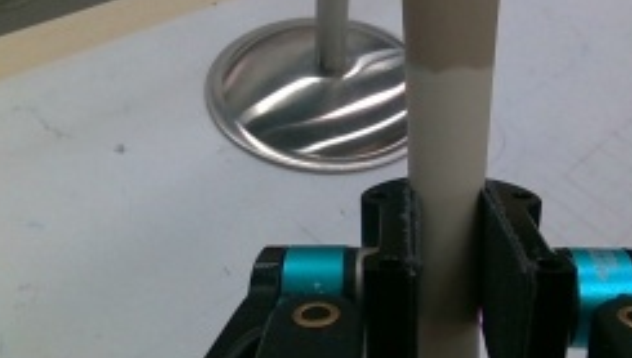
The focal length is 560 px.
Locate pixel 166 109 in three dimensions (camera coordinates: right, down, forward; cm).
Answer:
(-8.6, -4.1, 34.5)

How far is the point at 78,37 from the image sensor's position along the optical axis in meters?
0.397

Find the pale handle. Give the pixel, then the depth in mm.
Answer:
[447, 86], 85 mm

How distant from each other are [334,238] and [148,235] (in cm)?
9.0

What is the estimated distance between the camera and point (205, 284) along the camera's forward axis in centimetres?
26.7

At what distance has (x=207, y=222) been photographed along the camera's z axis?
0.290m

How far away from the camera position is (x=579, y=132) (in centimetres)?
33.6

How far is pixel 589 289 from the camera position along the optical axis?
73 mm

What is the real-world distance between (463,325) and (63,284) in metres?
0.219

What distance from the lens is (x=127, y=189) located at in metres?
0.305

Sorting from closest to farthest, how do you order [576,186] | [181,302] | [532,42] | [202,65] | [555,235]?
[181,302]
[555,235]
[576,186]
[202,65]
[532,42]

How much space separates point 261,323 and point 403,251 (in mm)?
22

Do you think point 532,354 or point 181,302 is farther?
point 181,302

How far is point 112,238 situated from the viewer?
0.933 ft

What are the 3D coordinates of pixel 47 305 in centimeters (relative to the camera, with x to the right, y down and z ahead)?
(-11.6, 5.6, 26.1)

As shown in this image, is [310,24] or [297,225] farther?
[310,24]

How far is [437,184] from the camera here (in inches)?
3.53
